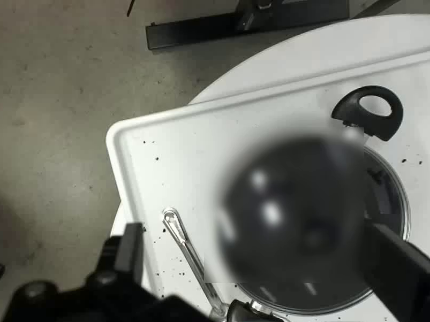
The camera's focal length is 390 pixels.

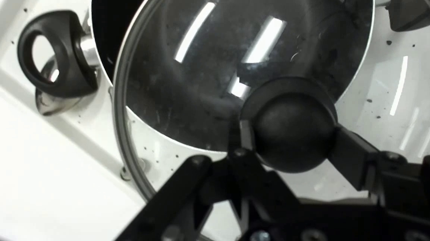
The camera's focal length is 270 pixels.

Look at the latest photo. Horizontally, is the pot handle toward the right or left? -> Left.
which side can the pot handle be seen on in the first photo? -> Right.
